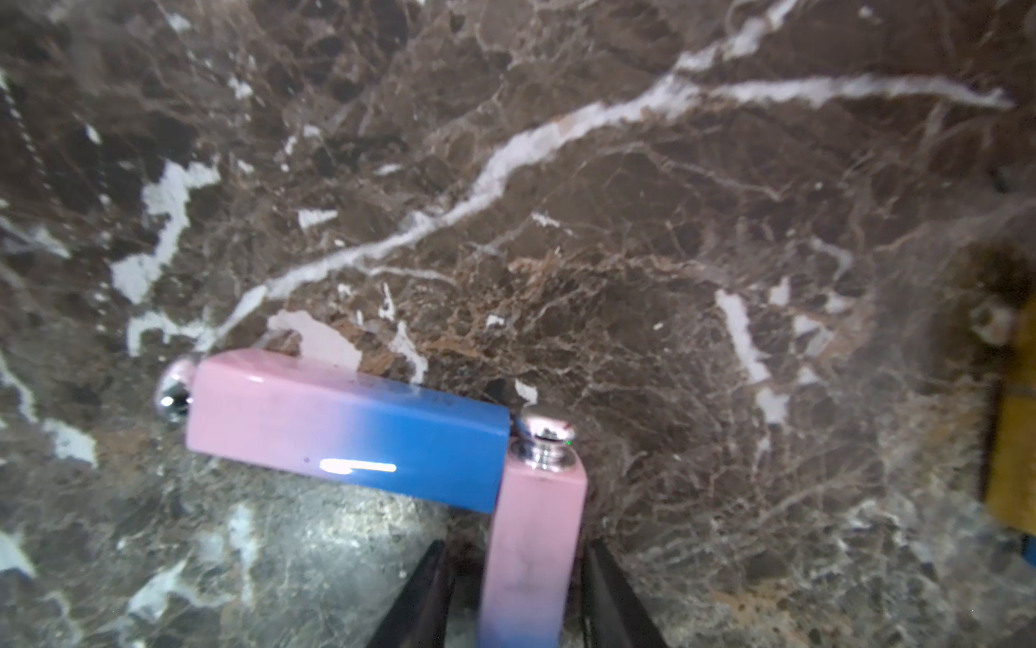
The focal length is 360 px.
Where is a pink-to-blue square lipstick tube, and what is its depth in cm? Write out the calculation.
Position in the image: (282, 412)
Opposite edges: (190, 392), (504, 460)
Apparent span = √((504 - 190)² + (460 - 392)²) = 321 px
Real span ≈ 7.0 cm
Depth = focal length × real span / apparent span = 360 × 7.0 / 321 = 7.9 cm
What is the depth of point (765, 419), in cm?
10.2
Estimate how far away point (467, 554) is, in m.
0.103
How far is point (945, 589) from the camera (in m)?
0.107
